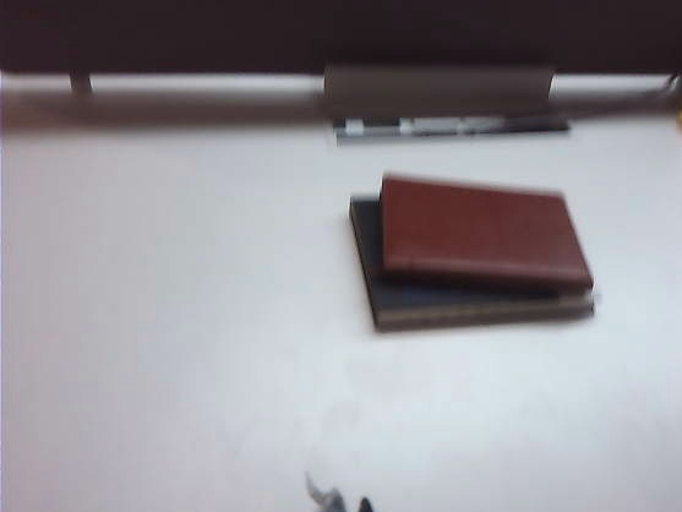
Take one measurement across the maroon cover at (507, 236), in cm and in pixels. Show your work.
Real size: about 21.4 cm
Opposite edges: (383, 224), (578, 244)
Size in pixels = sqrt((578 - 383)^2 + (244 - 224)^2) = 196 px
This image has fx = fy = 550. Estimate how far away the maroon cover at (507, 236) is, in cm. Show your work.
Distance = focal length * real size / size in pixels = 550 * 21.4 / 196 = 60.1 cm
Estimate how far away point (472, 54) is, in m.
0.850
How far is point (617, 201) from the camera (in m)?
0.756
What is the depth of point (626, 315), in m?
0.609
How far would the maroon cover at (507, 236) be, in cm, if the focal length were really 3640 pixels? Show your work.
Distance = focal length * real size / size in pixels = 3640 * 21.4 / 196 = 397.4 cm
